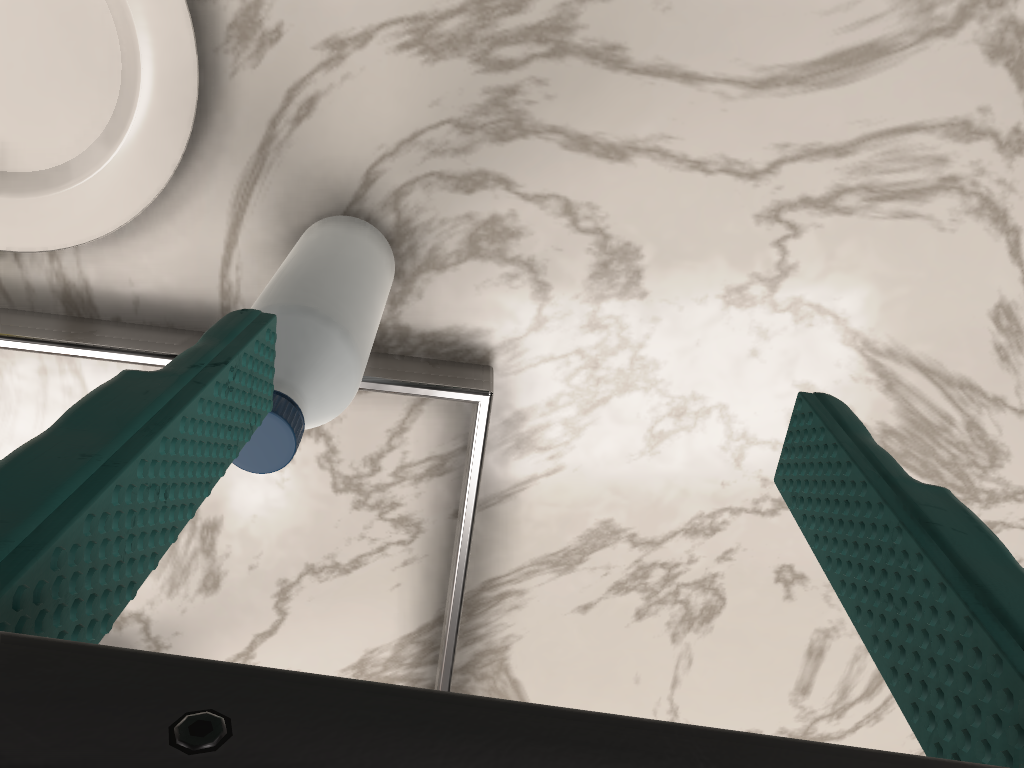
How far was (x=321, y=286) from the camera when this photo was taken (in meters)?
0.477

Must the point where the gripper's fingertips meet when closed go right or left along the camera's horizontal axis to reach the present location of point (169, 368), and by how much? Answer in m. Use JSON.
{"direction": "left", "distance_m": 0.067}

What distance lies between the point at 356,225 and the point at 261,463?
0.795 ft

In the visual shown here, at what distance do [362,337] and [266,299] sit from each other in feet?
0.175

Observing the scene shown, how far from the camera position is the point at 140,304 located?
63.5 cm

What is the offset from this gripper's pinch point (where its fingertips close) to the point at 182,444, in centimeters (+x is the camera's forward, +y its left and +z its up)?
(-5.9, 6.0, -0.7)

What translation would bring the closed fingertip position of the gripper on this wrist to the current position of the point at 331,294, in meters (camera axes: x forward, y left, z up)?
(0.265, 0.101, 0.052)

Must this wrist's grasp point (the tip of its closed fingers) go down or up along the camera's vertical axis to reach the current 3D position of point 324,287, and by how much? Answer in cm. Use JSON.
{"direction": "up", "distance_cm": 5.6}

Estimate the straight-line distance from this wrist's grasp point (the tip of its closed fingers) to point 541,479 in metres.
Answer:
0.501

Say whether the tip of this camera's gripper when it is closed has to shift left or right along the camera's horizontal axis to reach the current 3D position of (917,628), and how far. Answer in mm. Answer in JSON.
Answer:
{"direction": "right", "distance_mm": 58}

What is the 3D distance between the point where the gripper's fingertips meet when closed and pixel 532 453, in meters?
0.488

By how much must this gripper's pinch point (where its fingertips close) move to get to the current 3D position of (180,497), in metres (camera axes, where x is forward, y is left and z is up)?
(-0.056, 0.062, -0.016)

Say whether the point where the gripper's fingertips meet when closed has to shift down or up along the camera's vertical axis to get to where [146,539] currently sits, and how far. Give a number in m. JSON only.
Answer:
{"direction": "down", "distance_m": 0.021}

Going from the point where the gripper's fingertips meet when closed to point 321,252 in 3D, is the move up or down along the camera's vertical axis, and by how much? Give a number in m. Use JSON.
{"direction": "up", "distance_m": 0.082}

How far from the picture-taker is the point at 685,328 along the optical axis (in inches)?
25.62

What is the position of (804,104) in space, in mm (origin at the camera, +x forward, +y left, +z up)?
(584, -193, 185)

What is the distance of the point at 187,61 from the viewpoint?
0.549 metres

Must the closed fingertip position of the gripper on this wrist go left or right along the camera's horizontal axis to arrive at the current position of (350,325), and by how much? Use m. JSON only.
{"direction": "left", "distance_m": 0.089}

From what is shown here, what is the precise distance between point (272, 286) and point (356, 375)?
0.248ft

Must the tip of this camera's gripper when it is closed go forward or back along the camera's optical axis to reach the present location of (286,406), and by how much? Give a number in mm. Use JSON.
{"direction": "forward", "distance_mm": 185}
